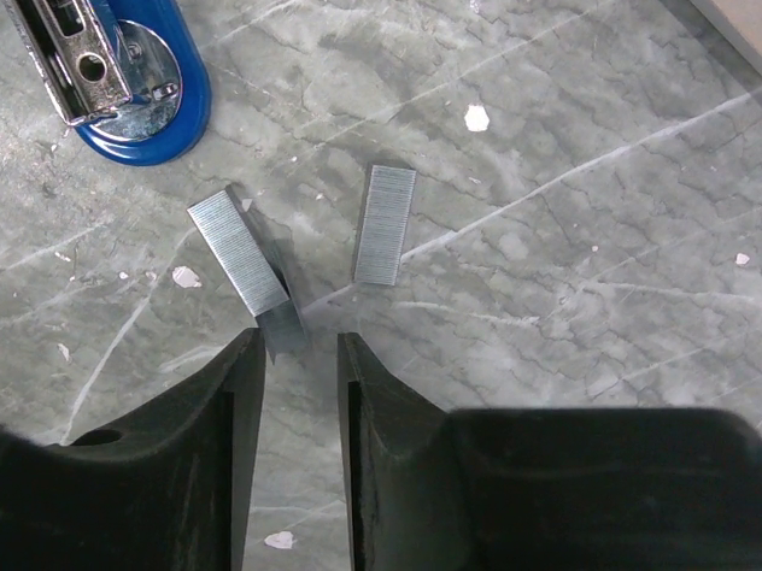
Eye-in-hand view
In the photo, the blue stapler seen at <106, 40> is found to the left of the gripper.
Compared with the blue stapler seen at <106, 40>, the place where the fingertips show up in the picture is lower.
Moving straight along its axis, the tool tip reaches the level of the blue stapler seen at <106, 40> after 2.6 cm.
